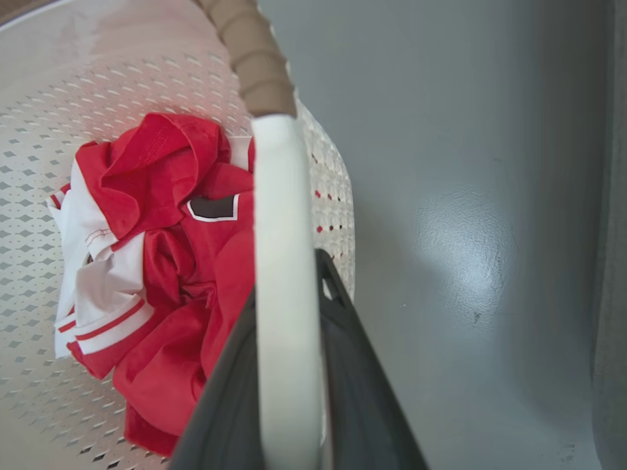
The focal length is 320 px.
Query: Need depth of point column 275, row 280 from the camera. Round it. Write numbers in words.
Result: six centimetres
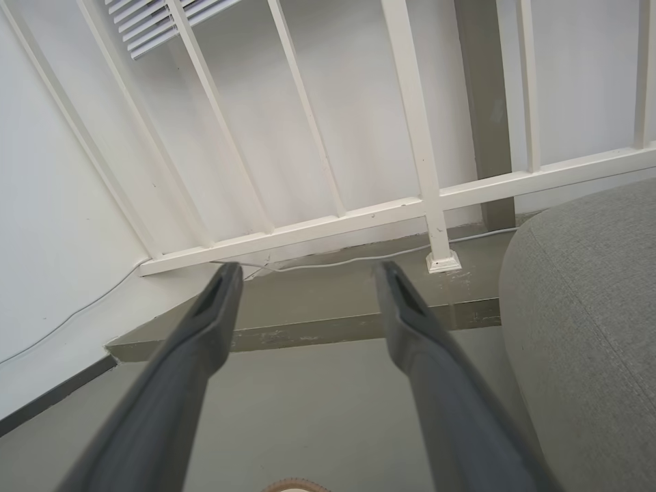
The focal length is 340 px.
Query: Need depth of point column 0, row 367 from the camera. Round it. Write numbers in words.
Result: eighty-one centimetres
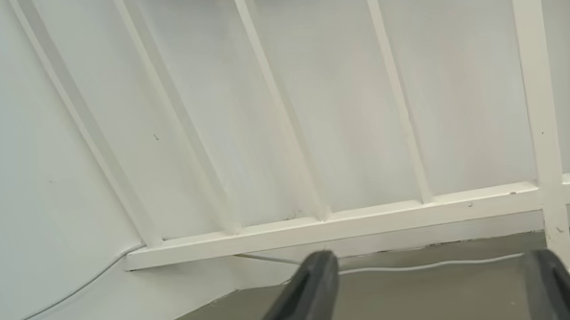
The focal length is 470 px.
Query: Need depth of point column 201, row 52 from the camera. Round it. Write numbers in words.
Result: one hundred six centimetres
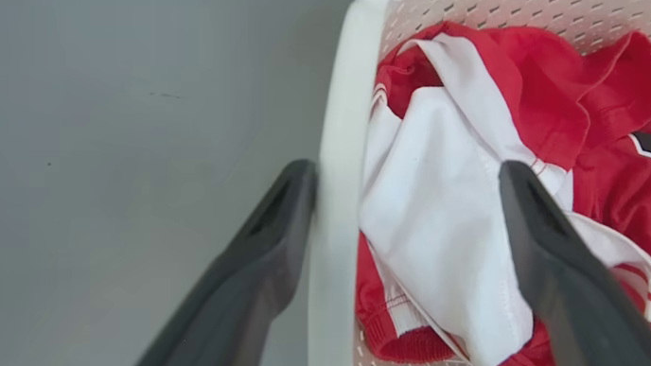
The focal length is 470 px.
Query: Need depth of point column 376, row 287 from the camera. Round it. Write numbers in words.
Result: twenty centimetres
